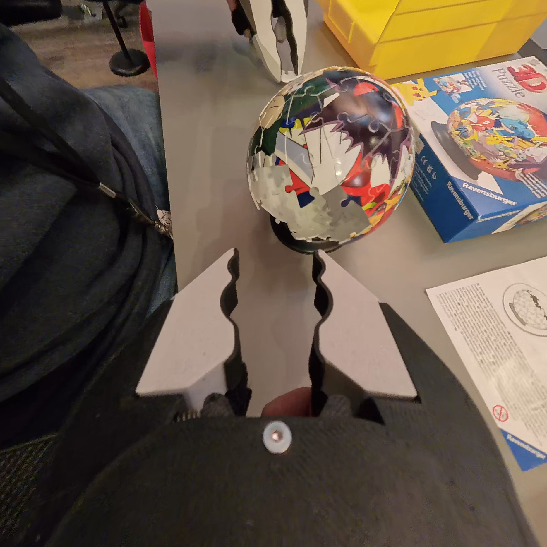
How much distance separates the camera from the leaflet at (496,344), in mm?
~210 mm.
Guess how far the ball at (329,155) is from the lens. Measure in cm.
~13.9 cm.
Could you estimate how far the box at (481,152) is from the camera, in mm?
~233 mm.
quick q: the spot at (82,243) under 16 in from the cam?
Yep.
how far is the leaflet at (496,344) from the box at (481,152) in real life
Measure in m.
~0.186 m.
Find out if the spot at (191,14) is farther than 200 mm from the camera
Yep.
